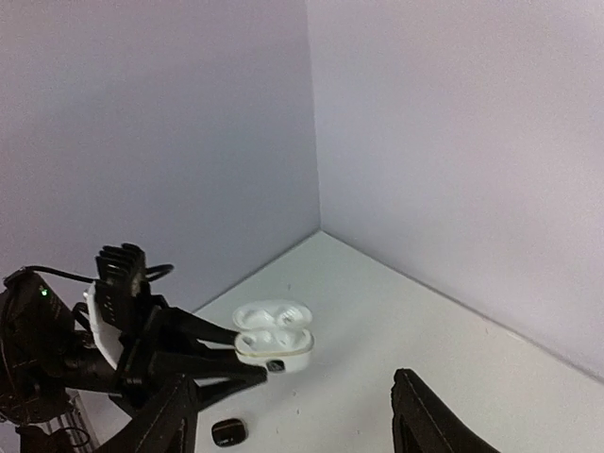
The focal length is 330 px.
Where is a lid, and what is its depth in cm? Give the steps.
Position in the image: (281, 313)
Opposite edges: (233, 315), (310, 313)
Size in the image = √((310 − 233)² + (315 − 313)²) = 77 px
True size ≈ 5.4 cm
Depth = focal length × true size ÷ size in the image = 330 × 5.4 ÷ 77 = 23.1 cm
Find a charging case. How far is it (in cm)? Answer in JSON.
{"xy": [276, 340], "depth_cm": 20.5}
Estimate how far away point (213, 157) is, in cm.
56.4
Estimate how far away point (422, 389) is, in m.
0.08
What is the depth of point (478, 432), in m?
0.39
